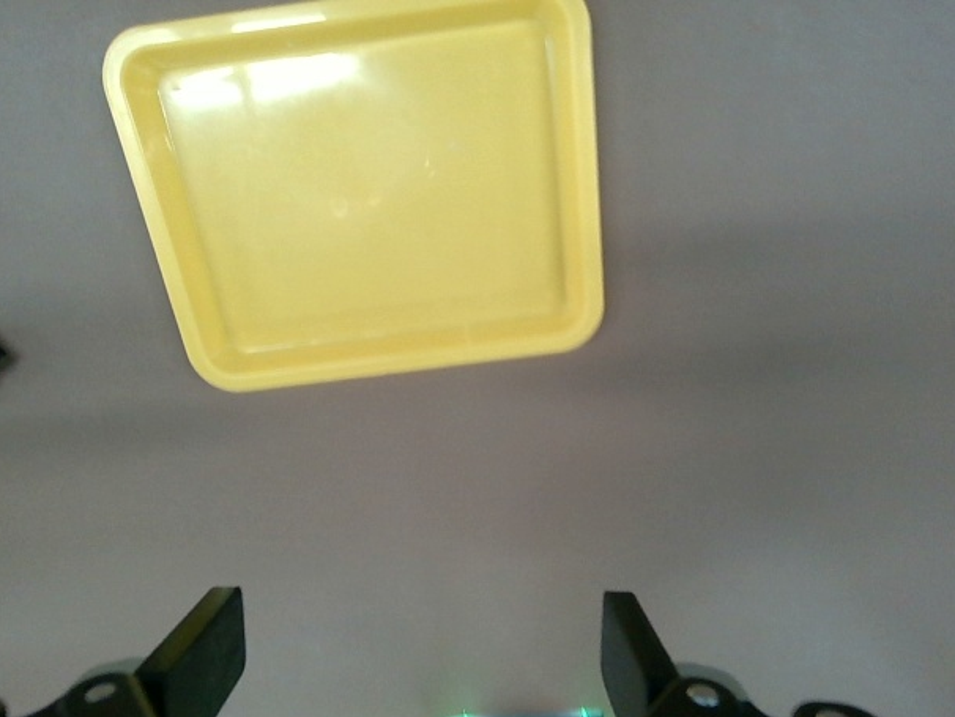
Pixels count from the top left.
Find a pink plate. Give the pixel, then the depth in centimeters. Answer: I can't find the pink plate in this picture.
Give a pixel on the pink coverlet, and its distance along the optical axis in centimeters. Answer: This photo doesn't show any pink coverlet.
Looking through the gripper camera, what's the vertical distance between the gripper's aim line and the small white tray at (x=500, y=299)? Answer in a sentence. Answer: I can't tell, because I don't see any small white tray.
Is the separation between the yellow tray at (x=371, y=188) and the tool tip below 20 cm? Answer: no
